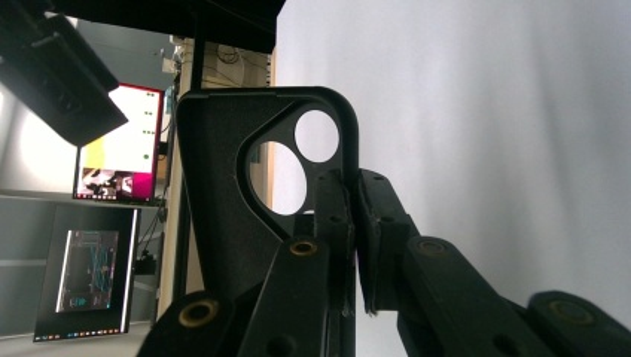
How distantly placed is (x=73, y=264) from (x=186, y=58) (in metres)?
1.125

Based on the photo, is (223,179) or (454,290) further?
(223,179)

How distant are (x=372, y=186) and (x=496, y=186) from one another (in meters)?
0.108

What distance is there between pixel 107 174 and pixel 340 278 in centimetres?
188.1

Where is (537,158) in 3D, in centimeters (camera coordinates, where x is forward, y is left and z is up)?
(15.3, -10.6, 0.9)

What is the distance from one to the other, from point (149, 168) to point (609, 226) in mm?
1886

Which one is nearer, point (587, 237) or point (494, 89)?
point (587, 237)

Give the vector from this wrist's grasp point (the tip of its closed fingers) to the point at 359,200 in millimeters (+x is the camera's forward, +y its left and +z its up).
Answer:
(-15, -3, 0)

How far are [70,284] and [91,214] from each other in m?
0.332

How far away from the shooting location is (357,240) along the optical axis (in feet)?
0.309

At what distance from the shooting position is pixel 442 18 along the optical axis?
0.216m

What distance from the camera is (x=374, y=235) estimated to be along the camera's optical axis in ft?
0.257

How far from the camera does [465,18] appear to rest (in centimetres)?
19.9

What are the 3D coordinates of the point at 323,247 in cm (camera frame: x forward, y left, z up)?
(7.2, -0.2, -1.6)

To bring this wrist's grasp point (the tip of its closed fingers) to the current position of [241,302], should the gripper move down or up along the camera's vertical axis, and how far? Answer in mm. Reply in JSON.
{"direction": "down", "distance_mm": 18}

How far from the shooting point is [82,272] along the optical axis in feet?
5.008

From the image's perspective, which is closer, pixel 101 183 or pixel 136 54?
pixel 101 183

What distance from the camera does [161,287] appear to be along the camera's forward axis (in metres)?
1.400

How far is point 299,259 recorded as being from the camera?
0.068 m

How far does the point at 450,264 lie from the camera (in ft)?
0.216

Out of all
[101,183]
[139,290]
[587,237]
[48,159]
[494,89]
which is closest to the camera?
[587,237]

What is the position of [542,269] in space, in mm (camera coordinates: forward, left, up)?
(147, -104, -43)

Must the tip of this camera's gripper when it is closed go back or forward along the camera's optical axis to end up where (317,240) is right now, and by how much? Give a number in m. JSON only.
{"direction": "back", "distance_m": 0.038}

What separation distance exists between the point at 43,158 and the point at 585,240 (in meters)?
4.348

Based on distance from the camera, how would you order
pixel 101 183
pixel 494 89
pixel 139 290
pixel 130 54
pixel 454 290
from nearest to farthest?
pixel 454 290 < pixel 494 89 < pixel 101 183 < pixel 139 290 < pixel 130 54

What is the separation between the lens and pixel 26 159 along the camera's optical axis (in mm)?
3274

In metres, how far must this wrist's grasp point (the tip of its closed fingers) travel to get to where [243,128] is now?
0.051
